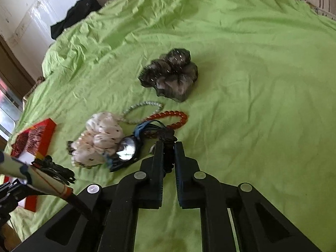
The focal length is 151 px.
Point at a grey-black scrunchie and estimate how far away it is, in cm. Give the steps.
Position in the image: (171, 74)
Endpoints: (157, 95), (185, 48)
Size in the image = √((185 - 157)² + (95 - 48)²) = 55 px
Actual size ≈ 8.9 cm
Depth = focal length · actual size / size in the image = 151 · 8.9 / 55 = 24.4 cm
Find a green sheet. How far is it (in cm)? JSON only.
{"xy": [267, 84], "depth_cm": 17.9}
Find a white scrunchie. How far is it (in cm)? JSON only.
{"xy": [100, 138], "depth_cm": 20.1}
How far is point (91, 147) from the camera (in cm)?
19.5
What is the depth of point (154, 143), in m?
0.202
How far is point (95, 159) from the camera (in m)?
0.189
